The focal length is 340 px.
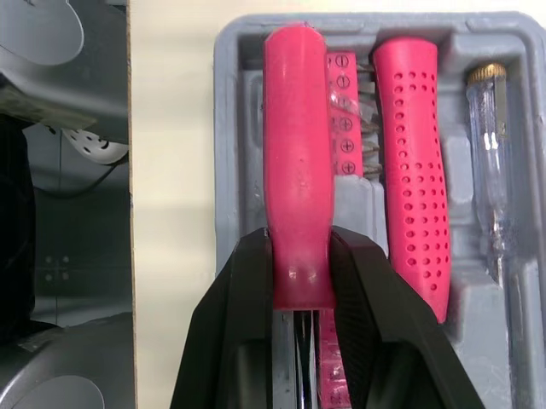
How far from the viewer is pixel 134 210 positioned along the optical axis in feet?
0.421

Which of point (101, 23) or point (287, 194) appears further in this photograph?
point (101, 23)

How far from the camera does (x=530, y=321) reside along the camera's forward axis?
11.3 cm

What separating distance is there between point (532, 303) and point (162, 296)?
0.130 m

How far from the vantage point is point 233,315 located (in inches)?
2.45

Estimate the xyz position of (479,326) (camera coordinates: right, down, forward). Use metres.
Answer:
(0.070, 0.041, 0.114)

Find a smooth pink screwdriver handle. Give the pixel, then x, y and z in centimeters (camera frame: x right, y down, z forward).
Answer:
(294, 152), at (0.5, -1.5, 9.2)

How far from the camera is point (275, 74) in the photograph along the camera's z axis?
9.6 cm

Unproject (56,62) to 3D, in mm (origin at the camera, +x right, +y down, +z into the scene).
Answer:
(-132, -87, 200)

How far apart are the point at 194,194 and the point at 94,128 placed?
167mm

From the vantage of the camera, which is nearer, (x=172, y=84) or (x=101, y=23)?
(x=172, y=84)

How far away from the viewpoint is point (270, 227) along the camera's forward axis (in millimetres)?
93

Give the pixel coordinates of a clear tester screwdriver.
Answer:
(495, 179)

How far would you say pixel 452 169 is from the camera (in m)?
0.121

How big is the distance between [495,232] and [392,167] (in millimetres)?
44

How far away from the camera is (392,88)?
117 millimetres

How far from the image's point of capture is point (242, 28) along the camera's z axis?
116 mm

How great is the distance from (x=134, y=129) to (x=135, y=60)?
28 millimetres

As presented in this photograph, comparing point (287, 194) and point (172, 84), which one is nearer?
point (287, 194)
